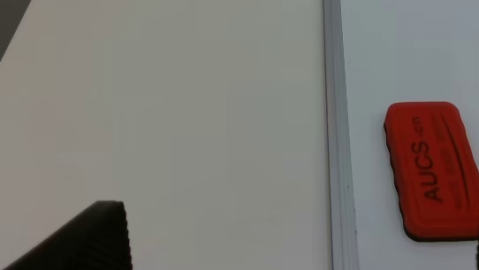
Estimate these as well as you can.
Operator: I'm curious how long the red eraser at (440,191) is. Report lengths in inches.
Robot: It's about 4.2 in long.
